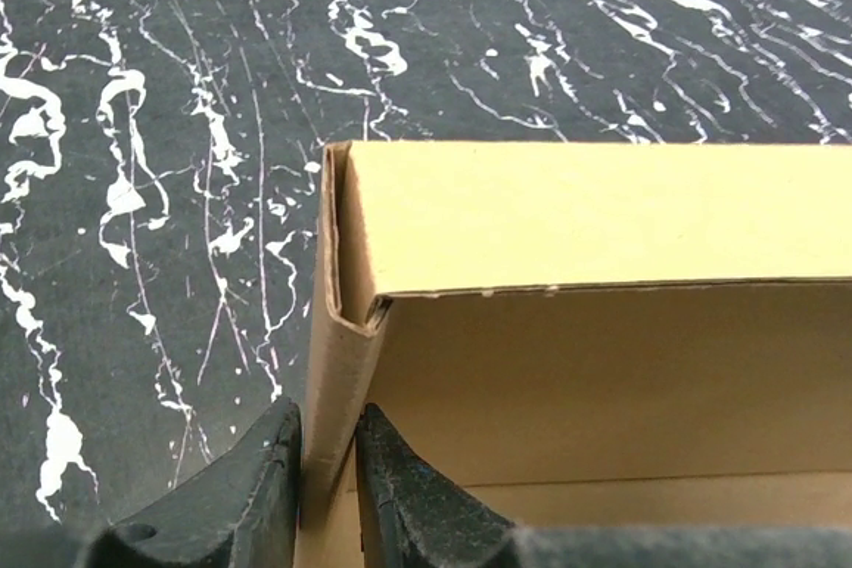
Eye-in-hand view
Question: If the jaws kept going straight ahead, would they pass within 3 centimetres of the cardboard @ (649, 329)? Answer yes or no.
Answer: no

